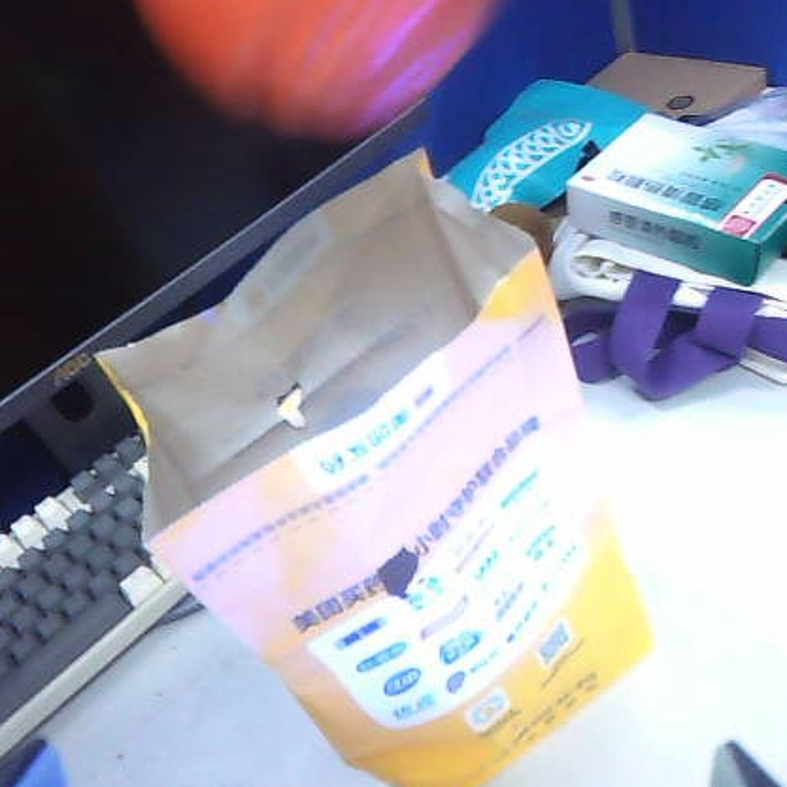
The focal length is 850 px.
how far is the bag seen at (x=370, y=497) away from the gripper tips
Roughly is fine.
Around 18 centimeters
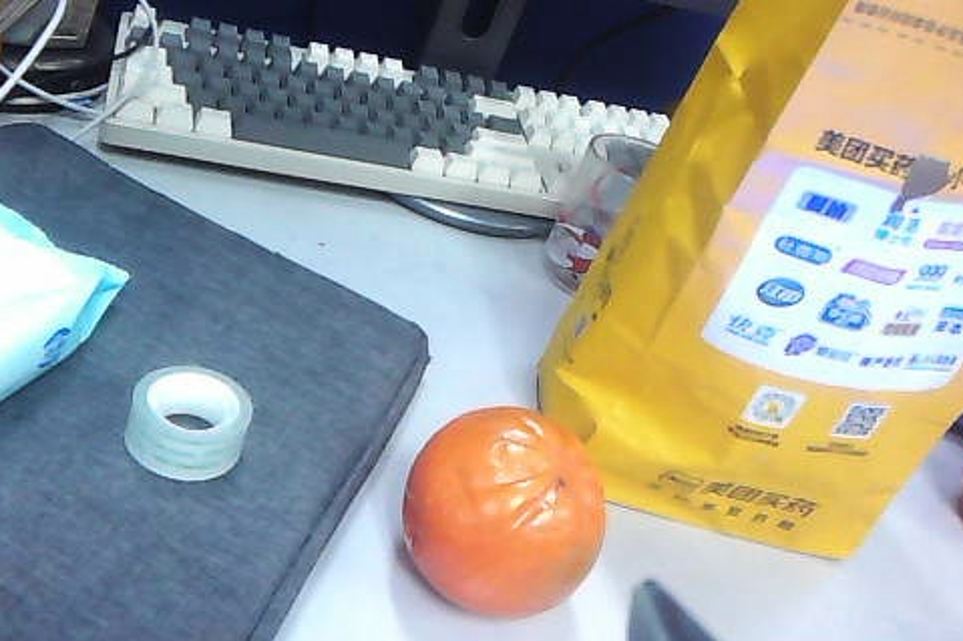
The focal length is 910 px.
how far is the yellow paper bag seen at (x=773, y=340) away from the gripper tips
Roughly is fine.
Around 32 centimeters
